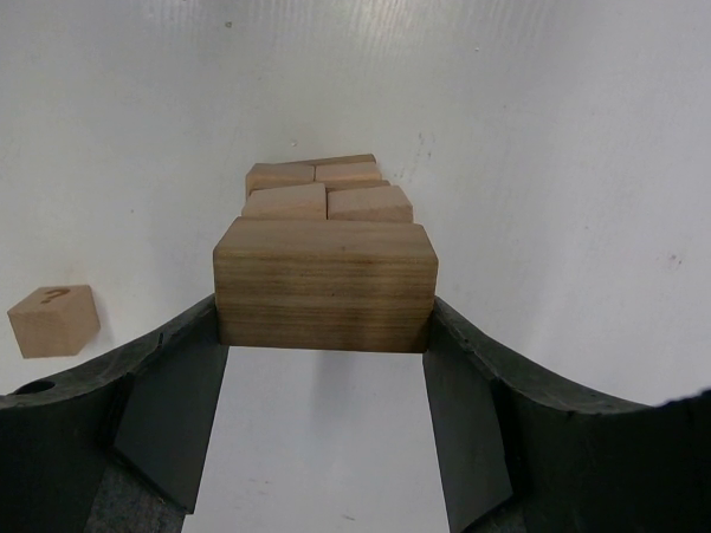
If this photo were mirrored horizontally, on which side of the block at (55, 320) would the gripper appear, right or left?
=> left
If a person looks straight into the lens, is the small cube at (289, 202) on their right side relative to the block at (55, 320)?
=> no
